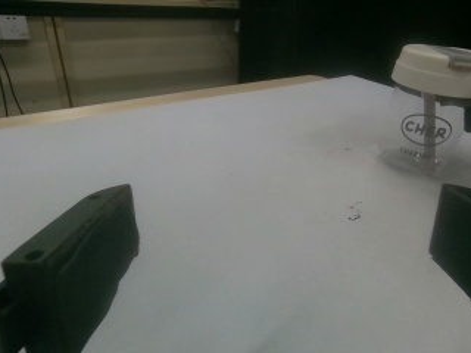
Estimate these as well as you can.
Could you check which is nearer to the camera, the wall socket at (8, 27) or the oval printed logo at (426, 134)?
oval printed logo
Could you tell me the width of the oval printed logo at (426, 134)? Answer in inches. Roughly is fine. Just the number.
1
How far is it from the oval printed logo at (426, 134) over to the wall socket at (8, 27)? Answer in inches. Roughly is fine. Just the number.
54
